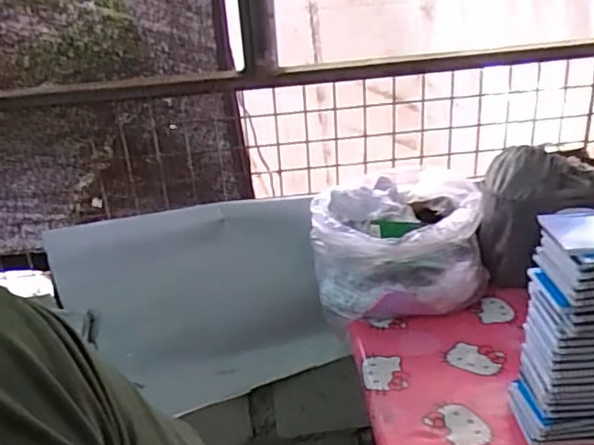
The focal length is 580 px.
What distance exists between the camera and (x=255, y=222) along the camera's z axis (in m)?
1.09

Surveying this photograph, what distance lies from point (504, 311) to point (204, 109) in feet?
2.14

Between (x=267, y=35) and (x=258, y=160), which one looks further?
(x=258, y=160)

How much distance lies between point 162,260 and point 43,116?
1.087ft

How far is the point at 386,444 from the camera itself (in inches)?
29.87

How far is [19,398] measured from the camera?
0.24m

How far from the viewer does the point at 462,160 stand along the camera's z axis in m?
1.13

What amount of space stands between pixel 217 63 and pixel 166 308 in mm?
495

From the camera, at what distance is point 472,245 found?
3.177 ft

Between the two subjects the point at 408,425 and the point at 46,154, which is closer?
the point at 408,425

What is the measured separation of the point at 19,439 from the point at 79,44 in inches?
36.07

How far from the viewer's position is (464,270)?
0.96 meters

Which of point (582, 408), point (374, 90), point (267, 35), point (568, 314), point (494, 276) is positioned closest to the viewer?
point (568, 314)

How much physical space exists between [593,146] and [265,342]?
2.480 ft

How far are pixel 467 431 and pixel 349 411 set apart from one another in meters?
0.55

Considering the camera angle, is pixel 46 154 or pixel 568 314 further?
pixel 46 154

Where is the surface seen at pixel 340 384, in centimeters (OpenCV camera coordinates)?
(9.5, 35.2, 125.7)

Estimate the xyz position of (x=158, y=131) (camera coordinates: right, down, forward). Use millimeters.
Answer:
(-263, -172, 1093)

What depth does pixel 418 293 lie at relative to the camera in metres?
0.95

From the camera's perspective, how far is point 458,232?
0.90 m

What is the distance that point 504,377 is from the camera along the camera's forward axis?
2.809 ft

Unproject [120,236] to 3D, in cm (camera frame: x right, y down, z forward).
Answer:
(-33.1, 2.7, 108.6)

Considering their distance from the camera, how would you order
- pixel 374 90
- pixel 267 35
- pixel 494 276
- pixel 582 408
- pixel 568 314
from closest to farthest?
pixel 568 314
pixel 582 408
pixel 267 35
pixel 494 276
pixel 374 90
